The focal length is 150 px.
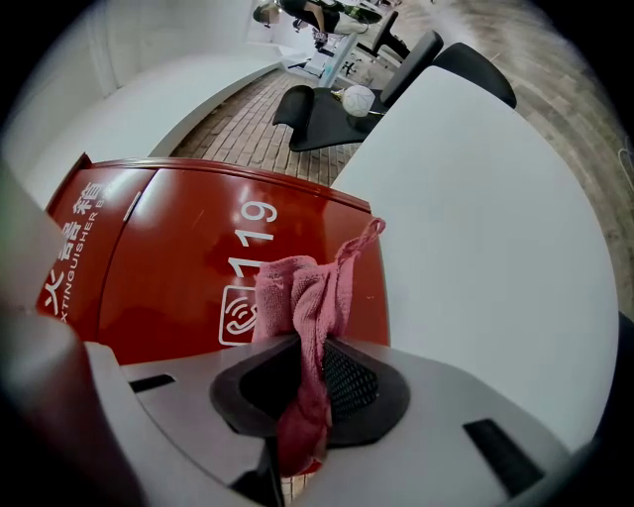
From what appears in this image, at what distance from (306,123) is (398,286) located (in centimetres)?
83.5

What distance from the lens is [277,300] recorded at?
101 millimetres

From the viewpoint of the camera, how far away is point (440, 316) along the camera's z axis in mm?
115

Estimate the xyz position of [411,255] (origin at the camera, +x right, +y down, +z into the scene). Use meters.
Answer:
(0.115, -0.003, 0.160)

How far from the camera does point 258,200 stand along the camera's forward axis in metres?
0.145

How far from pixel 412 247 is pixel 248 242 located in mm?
180

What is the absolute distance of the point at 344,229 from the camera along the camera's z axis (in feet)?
0.570

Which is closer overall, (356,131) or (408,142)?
(408,142)

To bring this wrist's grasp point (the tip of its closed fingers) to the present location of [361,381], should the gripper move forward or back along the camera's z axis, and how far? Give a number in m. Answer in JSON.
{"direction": "back", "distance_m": 0.045}

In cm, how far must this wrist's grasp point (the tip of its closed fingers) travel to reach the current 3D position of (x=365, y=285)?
8.3

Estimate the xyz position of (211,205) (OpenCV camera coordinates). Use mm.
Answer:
(-101, -52, 124)

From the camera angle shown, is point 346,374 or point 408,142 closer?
point 346,374

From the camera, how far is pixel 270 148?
0.671 m

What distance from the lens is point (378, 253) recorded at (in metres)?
0.183

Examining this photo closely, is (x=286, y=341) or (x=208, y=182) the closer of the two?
(x=286, y=341)

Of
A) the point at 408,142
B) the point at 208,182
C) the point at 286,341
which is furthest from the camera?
the point at 408,142

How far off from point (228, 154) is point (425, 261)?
2.766 feet

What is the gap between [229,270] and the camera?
112mm

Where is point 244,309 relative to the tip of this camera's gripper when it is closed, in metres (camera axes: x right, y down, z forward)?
(-0.048, -0.013, 0.000)

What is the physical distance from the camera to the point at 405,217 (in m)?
0.174

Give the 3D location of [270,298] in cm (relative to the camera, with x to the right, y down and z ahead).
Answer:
(-3.1, 2.8, 10.1)

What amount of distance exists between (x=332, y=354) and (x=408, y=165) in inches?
9.67

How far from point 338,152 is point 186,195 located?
102.3 cm

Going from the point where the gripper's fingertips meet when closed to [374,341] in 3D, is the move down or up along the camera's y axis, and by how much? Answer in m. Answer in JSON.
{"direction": "down", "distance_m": 0.033}

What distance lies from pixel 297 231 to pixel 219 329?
0.111m

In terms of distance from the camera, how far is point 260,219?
5.45 inches

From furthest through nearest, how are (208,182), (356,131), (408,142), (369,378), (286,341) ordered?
(356,131) → (408,142) → (208,182) → (286,341) → (369,378)
